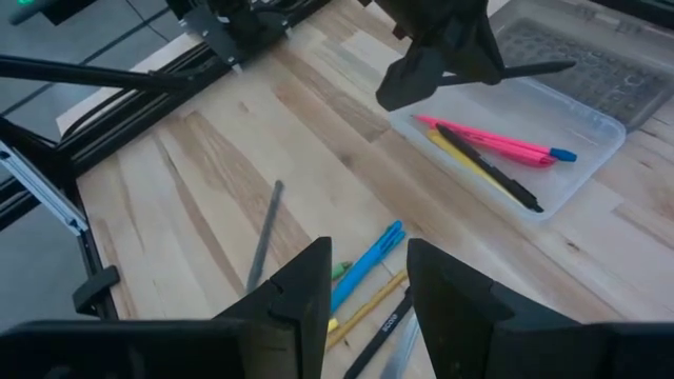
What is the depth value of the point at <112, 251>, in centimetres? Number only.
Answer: 44.8
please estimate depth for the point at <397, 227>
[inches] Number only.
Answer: 14.2
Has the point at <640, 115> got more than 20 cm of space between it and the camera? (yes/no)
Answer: Yes
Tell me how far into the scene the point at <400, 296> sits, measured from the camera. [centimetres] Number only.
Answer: 33.6
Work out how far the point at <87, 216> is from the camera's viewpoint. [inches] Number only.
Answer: 19.3
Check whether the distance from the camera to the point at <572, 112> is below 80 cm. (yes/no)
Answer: Yes
